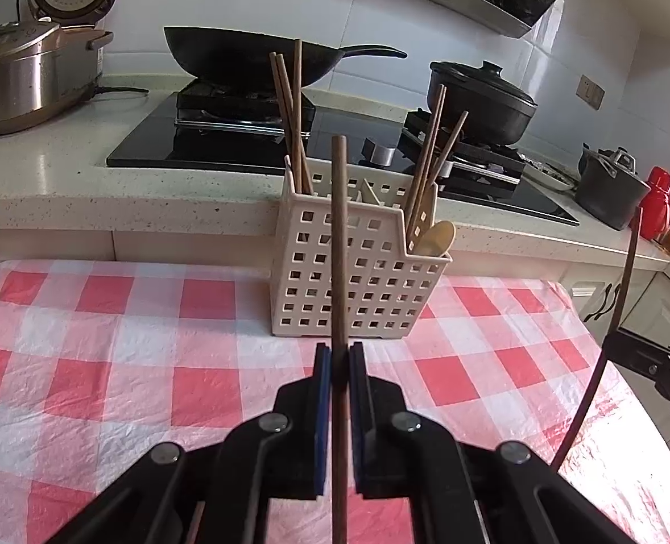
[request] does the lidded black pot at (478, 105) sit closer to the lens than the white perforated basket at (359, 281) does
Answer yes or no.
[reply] no
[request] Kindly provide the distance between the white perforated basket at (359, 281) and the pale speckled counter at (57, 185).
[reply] 32.5 centimeters
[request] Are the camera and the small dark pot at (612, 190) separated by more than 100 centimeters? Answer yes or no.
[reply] no
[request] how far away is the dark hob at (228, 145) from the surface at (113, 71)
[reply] It's about 56.7 centimeters.
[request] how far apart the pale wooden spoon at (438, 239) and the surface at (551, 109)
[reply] That's roughly 112.3 centimeters.
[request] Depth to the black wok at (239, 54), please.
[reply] Its depth is about 38.8 centimeters.
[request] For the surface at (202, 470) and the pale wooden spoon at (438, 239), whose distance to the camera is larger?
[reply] The pale wooden spoon at (438, 239), it's more distant.
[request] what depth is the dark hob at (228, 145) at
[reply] 42.7 centimeters.
